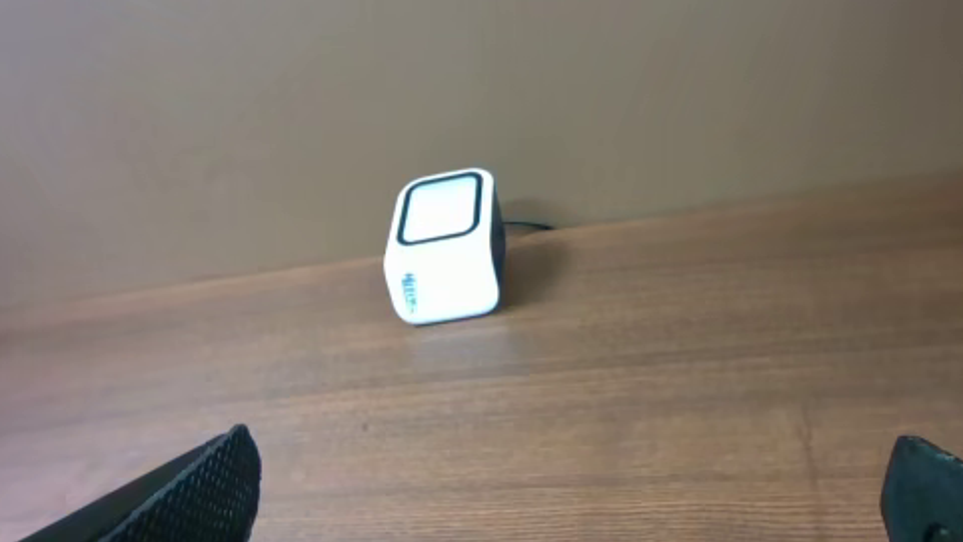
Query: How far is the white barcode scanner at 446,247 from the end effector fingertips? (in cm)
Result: Around 42.9 centimetres, I'd say.
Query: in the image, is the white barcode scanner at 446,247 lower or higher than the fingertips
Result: The white barcode scanner at 446,247 is higher in the image.
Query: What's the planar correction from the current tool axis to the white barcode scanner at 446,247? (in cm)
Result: It's 10.1 centimetres left and 15.5 centimetres down in the gripper's frame.
